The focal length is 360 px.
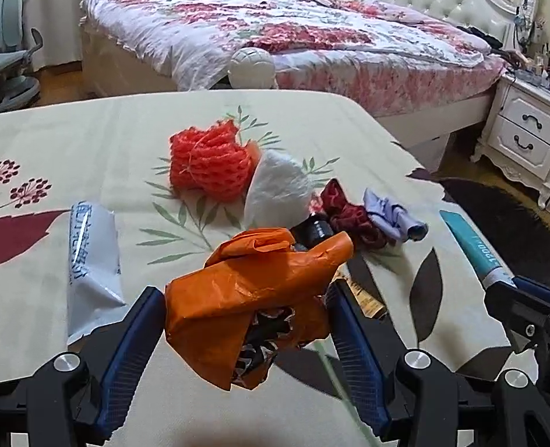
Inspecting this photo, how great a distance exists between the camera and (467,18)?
5.820 feet

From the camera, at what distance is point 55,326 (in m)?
0.17

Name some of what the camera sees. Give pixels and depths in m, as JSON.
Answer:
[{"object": "grey pouch", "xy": [90, 254], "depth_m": 0.185}, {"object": "lilac scrap", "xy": [394, 220], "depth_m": 0.243}, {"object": "dark red scrap", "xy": [348, 214], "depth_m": 0.254}, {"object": "white nightstand", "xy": [531, 132], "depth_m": 1.474}, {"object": "desk chair", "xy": [0, 56], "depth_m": 1.563}, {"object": "white wad", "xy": [278, 187], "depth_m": 0.219}]

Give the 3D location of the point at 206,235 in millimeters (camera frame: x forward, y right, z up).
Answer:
(242, -47, -9)

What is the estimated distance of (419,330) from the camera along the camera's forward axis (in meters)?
0.20

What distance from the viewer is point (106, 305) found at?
0.545ft

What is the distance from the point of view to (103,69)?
1574 millimetres

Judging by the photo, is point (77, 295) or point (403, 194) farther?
point (403, 194)

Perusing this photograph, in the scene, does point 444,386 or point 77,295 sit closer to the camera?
point 444,386

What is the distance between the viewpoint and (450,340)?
200 mm

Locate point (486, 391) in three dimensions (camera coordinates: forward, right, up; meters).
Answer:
(0.071, 0.053, -0.042)

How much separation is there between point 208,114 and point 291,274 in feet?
1.09

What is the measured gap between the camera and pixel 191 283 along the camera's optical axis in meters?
0.11

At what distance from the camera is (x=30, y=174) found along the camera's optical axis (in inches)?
10.69

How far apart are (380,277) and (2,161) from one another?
363 mm

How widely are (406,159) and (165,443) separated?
355 millimetres

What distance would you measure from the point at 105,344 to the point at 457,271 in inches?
9.88

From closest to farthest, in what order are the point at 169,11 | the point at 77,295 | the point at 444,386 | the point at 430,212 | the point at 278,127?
the point at 444,386, the point at 77,295, the point at 430,212, the point at 278,127, the point at 169,11
